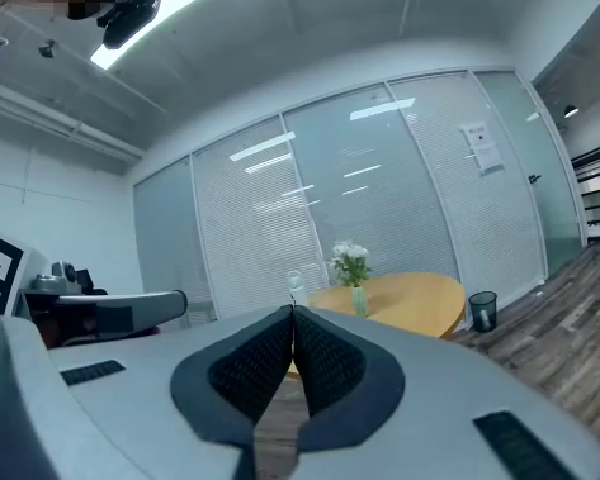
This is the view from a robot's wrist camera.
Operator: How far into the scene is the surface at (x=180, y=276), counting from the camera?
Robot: Roughly 181.0cm from the viewpoint.
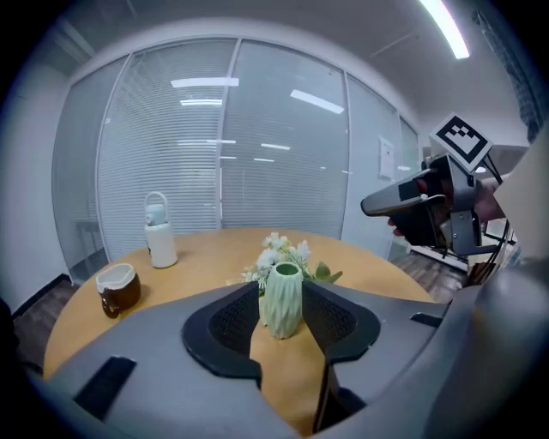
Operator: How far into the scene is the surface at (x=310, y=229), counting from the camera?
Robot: Roughly 105.5cm from the viewpoint.
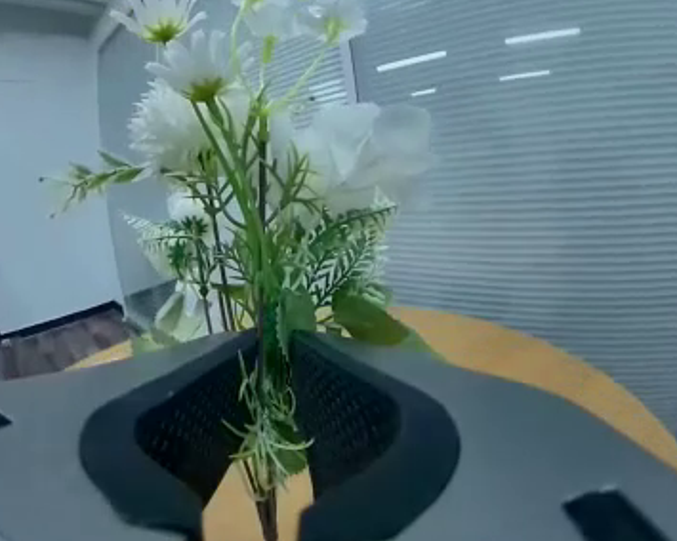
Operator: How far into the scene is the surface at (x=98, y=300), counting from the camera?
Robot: Roughly 194.3cm from the viewpoint.
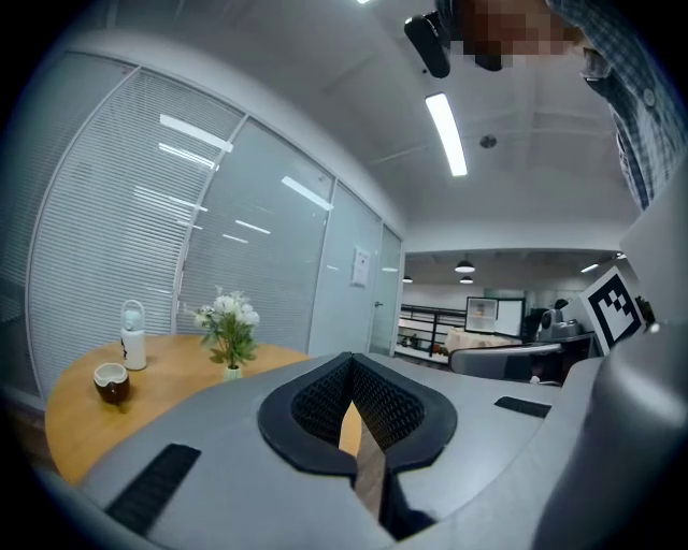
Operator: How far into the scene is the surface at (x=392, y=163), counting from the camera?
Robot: Roughly 263.1cm from the viewpoint.
